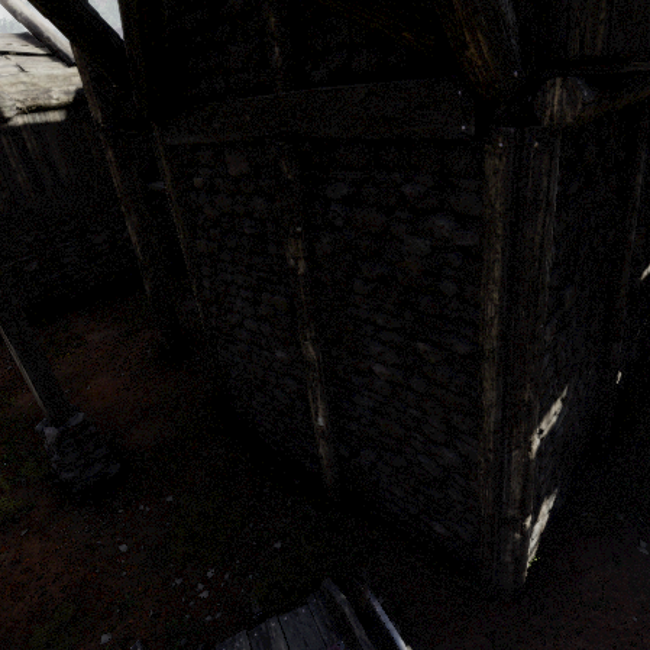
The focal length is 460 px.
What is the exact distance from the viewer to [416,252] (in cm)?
403

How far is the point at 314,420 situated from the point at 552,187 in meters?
4.19

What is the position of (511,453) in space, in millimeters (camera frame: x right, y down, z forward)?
(1774, 1201, 4223)

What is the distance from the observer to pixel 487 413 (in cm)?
416

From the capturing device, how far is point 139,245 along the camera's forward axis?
8806 millimetres

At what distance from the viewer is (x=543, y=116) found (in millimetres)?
2919

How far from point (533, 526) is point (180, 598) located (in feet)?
14.1

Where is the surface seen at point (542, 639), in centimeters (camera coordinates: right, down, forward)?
(232, 331, 474)

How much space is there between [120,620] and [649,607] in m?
5.98

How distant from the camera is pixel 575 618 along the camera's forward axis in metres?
4.85

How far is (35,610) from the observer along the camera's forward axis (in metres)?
5.88

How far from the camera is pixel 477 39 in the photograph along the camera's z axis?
8.87 ft

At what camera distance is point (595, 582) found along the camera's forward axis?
5154 mm

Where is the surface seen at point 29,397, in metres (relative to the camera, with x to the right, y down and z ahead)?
(-5.77, 1.42, 9.66)

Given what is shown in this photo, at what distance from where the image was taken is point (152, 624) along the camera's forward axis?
18.3 feet
